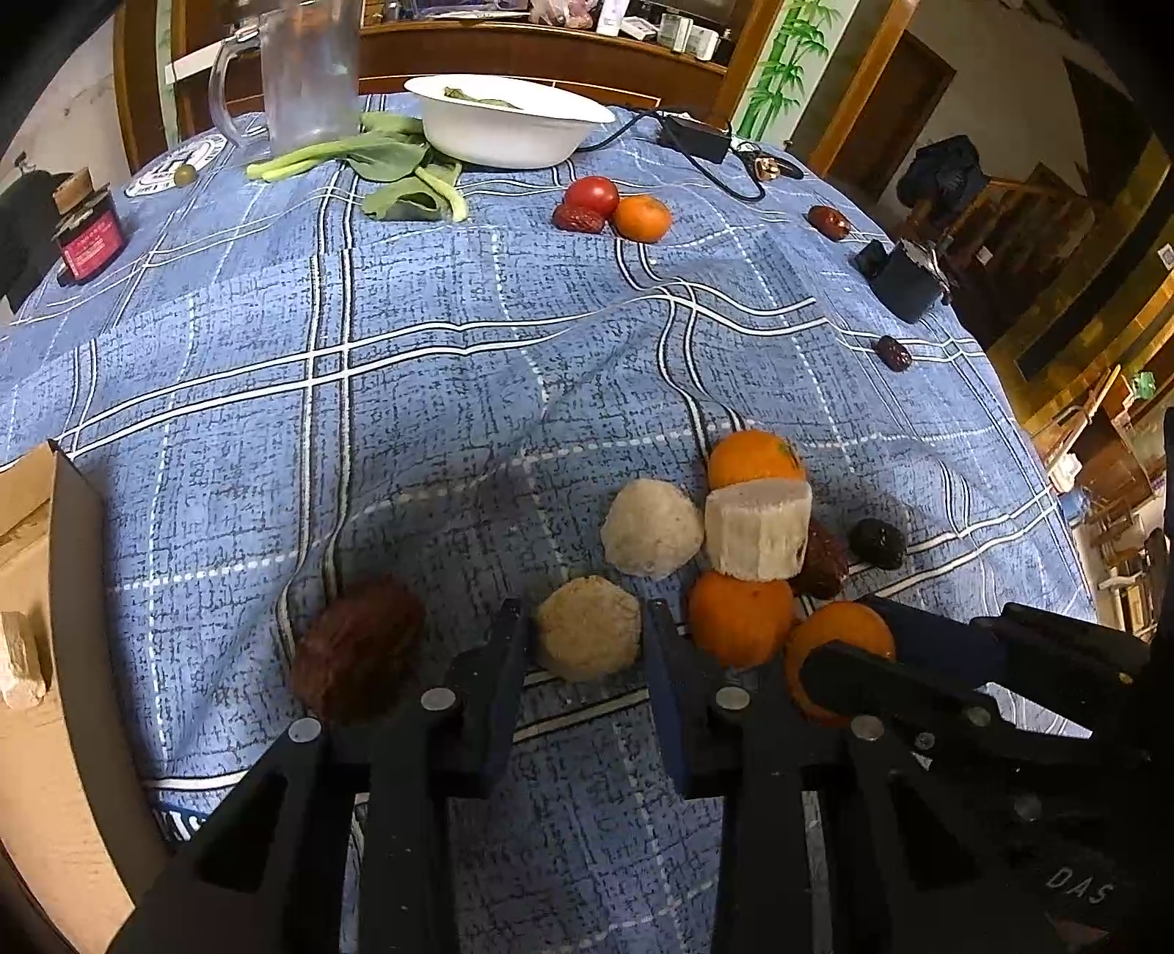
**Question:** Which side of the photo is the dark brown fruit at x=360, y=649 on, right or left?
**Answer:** Left

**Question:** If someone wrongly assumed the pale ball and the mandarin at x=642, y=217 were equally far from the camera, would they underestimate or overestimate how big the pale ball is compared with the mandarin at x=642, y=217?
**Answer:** Overestimate

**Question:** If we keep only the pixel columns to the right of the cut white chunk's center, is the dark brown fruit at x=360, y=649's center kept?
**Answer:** No

